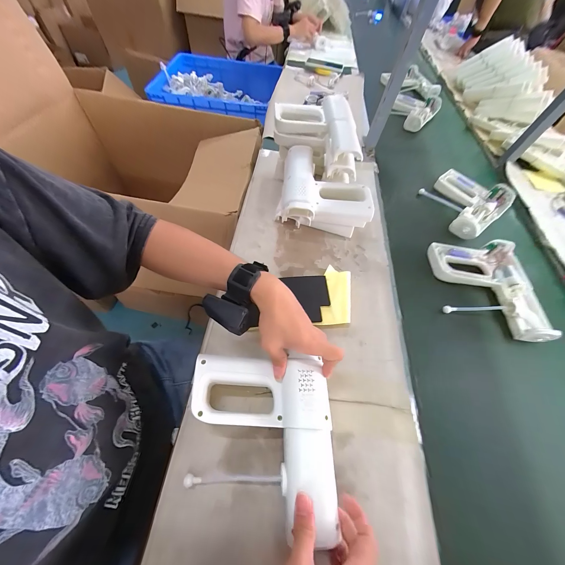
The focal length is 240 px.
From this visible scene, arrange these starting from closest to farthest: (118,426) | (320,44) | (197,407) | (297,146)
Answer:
(197,407), (118,426), (297,146), (320,44)

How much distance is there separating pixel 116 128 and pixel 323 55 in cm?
117.3

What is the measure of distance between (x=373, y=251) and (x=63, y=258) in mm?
511

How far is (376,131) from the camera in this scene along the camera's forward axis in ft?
2.422

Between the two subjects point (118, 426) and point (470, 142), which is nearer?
point (118, 426)

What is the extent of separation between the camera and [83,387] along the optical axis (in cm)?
28.7

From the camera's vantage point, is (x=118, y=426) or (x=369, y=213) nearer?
(x=118, y=426)

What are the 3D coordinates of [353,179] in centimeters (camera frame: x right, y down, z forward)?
(16.3, -23.7, 54.8)

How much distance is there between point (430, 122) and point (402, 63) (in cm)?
46.5

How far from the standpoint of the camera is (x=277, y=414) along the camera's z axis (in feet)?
1.029

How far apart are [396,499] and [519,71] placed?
1.449 metres

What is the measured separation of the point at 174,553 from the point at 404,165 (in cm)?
110.0

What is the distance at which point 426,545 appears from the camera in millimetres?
280

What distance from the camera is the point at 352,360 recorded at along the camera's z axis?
39.6 cm

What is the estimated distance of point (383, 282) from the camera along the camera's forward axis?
48.0cm

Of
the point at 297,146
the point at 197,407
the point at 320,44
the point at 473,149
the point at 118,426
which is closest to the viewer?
the point at 197,407

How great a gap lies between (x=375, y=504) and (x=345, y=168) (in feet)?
1.834

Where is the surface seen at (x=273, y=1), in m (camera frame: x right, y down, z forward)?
(-0.049, -1.460, 1.241)

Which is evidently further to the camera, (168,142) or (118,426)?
(168,142)

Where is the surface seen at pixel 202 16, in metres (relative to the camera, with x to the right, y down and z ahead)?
(-0.489, -1.634, 1.465)

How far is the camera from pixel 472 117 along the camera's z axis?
0.909m

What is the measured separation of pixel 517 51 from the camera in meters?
0.947

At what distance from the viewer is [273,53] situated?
4.469ft
